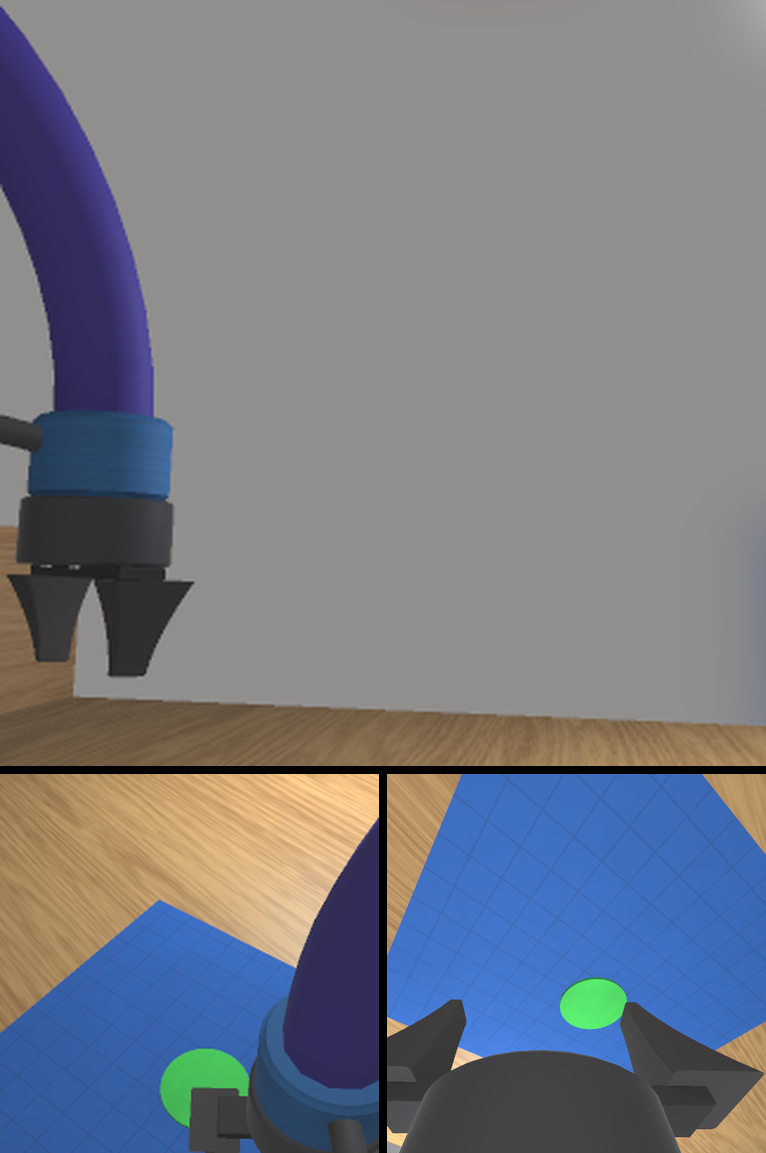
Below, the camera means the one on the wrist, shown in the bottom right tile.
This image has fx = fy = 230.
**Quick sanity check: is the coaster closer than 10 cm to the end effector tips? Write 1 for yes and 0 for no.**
0

